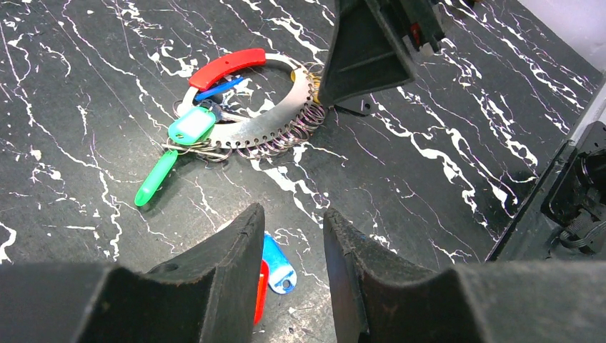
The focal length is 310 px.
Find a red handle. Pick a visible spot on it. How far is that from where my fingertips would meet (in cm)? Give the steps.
Where the fingertips would meet: pixel (292, 211), depth ≈ 14.9 cm
Red handle: pixel (249, 57), depth ≈ 29.5 cm
Forward = object depth − fingertip depth = 29.5 − 14.9 = 14.6 cm
Right of the fingertips ≈ -4.4 cm
Down from the fingertips ≈ -13.0 cm
Total distance = √(forward² + right² + down²) = √(14.6² + (-4.4)² + (-13.0)²) = 20.0 cm
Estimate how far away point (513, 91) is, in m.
0.402
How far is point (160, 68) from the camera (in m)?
0.277
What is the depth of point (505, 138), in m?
0.361
